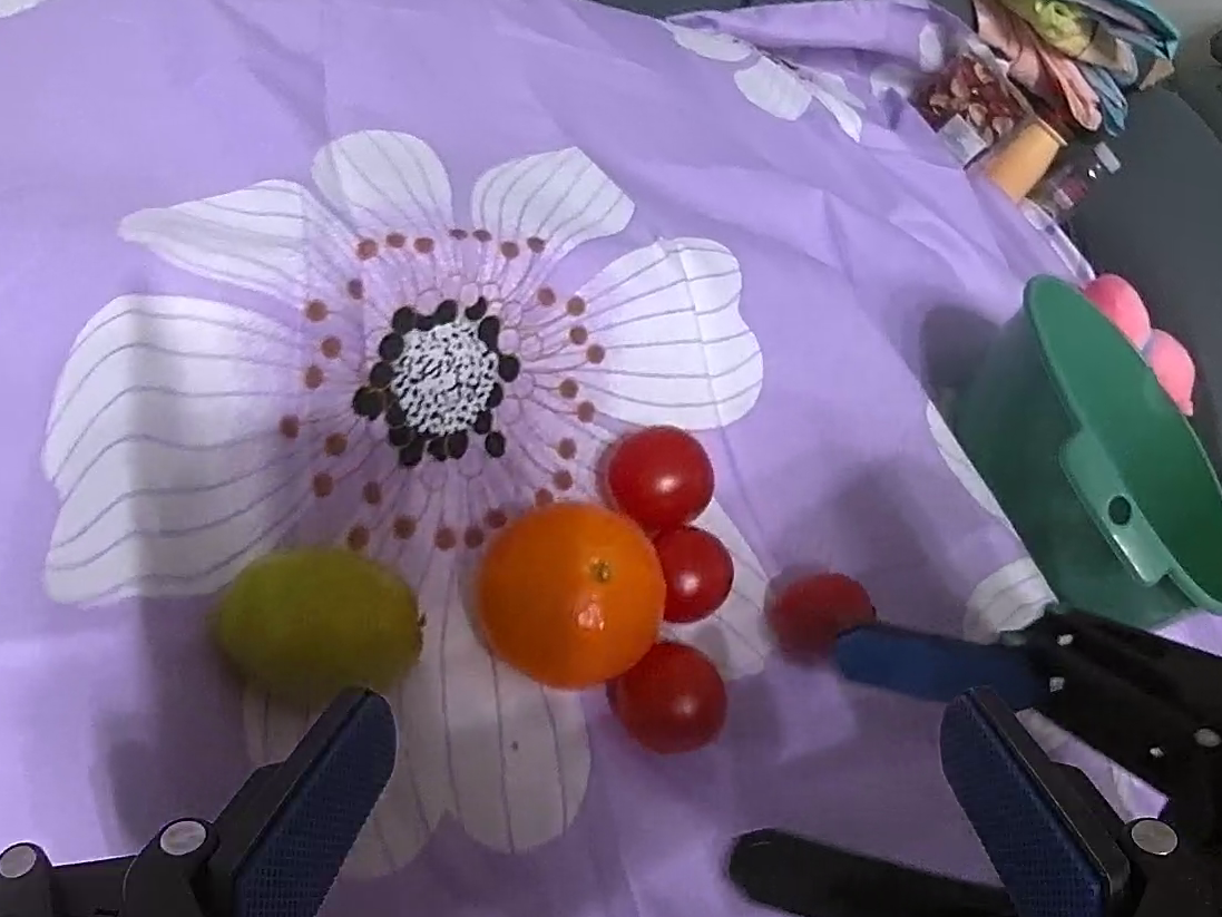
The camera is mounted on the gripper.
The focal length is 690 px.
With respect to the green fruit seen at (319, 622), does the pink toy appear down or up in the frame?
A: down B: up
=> B: up
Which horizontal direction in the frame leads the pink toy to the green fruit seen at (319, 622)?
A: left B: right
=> A: left
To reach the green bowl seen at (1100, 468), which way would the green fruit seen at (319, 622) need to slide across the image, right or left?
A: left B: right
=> B: right
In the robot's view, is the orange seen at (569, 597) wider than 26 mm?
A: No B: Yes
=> B: Yes
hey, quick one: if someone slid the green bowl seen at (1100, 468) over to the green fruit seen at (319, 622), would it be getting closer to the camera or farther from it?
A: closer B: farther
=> A: closer
